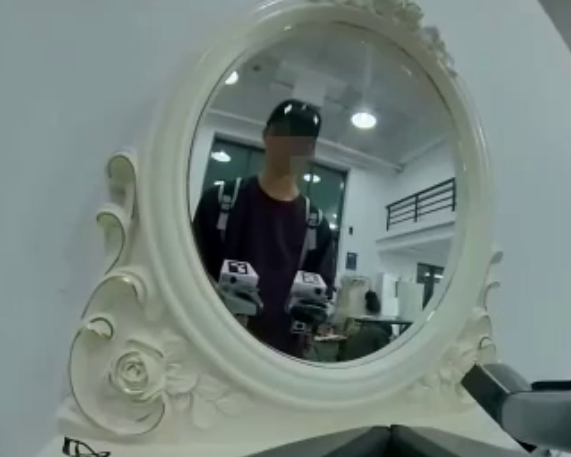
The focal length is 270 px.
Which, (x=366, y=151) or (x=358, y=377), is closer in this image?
(x=358, y=377)

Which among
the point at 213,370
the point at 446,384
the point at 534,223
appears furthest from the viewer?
the point at 534,223

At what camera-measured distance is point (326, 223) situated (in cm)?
40.3

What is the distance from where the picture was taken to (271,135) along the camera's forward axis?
403 millimetres

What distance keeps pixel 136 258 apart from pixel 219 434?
0.23m

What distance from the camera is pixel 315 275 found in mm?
385

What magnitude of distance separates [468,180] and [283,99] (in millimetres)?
358

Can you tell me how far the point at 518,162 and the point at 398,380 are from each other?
1.845 ft

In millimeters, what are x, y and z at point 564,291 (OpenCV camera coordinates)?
(770, 138, 483)

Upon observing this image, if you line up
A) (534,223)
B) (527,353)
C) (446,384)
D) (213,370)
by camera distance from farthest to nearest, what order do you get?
(534,223) → (527,353) → (446,384) → (213,370)

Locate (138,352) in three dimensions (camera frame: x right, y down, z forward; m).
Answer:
(-0.167, 0.122, 0.281)

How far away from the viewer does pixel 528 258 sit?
446 millimetres

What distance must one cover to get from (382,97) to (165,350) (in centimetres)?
49.7

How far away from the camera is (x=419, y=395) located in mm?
340

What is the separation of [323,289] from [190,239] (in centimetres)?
18.5

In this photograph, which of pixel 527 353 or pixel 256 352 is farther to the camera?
pixel 527 353

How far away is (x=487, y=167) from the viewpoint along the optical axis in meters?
0.43

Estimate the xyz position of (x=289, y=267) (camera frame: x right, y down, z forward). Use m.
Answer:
(0.004, 0.053, 0.376)

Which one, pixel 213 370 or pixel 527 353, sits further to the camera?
pixel 527 353

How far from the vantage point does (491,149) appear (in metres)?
0.46

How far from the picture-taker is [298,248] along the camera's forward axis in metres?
0.38

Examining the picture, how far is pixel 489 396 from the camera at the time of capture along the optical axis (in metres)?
0.10

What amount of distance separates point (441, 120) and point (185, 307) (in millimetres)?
530
